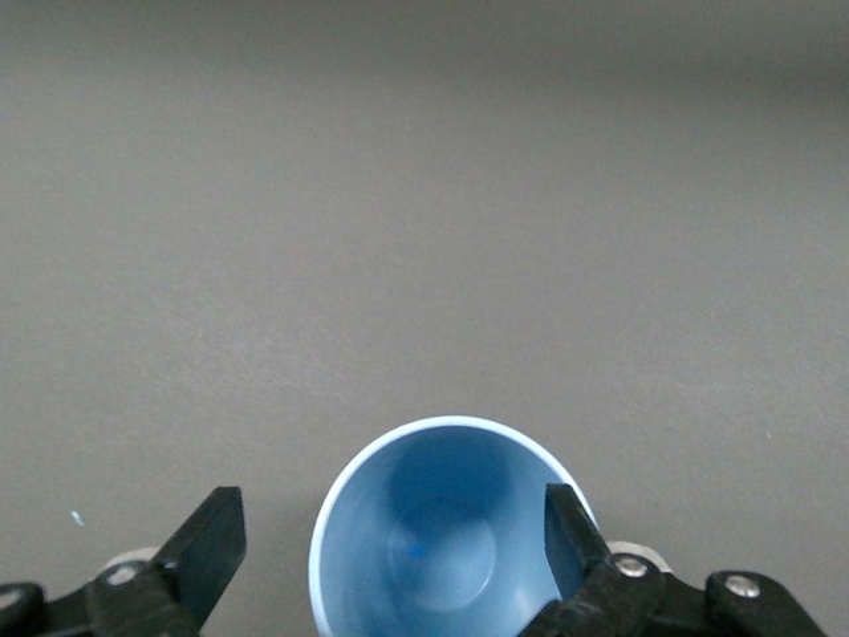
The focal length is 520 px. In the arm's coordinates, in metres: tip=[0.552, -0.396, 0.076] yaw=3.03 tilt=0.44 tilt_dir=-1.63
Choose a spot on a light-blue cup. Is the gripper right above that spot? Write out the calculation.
Light-blue cup: at (429, 547)
Spot straight below the gripper: (409, 517)
Gap right in the picture ≈ 0.008 m
Gap up in the picture ≈ -0.012 m
Picture right, in the arm's axes = (cos(yaw), sin(yaw)) = (cos(3.03), sin(3.03)) = (-0.994, 0.111)
Picture up, in the arm's axes = (-sin(yaw), cos(yaw)) = (-0.111, -0.994)
Move = gap right * picture right + gap up * picture up = 0.008 * (-0.994, 0.111) + (-0.012) * (-0.111, -0.994) = (-0.007, 0.013) m
Target = tip + move = (0.552, -0.396) + (-0.007, 0.013) = (0.545, -0.383) m
Distance to move = sqrt((-0.007)^2 + 0.013^2) = 0.015 m
Lined up (within 0.02 m)? 0.015 < 0.02, so yes
